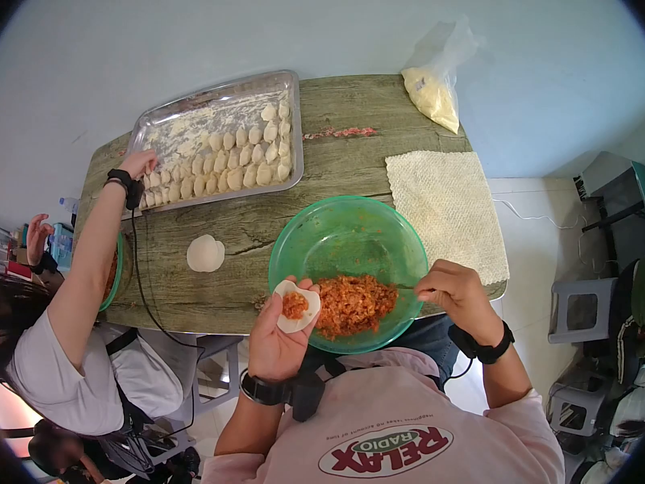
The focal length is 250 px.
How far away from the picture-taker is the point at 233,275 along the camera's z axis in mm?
444

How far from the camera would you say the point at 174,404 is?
0.487m

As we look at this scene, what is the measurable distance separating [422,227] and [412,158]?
0.478 ft

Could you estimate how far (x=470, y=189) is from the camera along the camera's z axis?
17.41 inches

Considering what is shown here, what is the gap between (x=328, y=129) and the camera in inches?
19.69

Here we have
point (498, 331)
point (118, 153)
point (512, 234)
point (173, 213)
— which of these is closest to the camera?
point (498, 331)

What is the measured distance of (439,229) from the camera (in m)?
0.427

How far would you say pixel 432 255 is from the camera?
41.8cm

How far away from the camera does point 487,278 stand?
1.319 ft

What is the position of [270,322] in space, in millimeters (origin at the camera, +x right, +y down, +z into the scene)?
(-64, 101, 294)

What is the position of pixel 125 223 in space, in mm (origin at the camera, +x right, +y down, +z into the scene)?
(-507, -41, 487)

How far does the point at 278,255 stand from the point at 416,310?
222 mm

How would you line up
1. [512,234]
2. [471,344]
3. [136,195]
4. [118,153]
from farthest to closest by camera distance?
[512,234] > [118,153] > [136,195] > [471,344]

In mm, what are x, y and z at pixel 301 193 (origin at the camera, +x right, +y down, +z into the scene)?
(-40, -94, 472)

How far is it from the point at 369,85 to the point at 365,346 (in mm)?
583

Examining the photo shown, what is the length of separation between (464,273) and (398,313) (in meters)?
0.138

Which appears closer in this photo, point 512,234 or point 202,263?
point 202,263

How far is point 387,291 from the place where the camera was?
40.0 centimetres

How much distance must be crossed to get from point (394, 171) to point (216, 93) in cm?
49.1

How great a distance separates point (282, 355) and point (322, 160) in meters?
0.370

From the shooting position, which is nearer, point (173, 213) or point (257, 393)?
point (257, 393)

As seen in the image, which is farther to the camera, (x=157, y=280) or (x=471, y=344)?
(x=157, y=280)

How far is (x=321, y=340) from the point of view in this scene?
0.341 m
